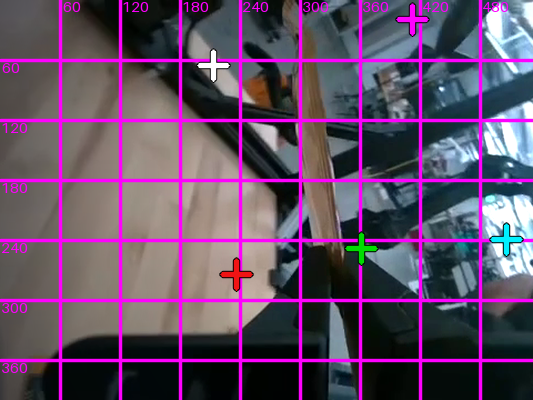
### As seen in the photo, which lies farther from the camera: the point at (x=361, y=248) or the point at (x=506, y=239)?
The point at (x=506, y=239) is further away.

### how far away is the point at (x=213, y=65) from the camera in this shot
Estimated at 631 millimeters.

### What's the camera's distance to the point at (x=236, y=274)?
It's about 491 millimeters away.

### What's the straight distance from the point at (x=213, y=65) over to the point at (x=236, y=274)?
roughly 364 millimeters

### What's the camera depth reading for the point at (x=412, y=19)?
Looks like 4607 millimeters.

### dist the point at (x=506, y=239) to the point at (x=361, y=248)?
Somewhere around 4511 millimeters.

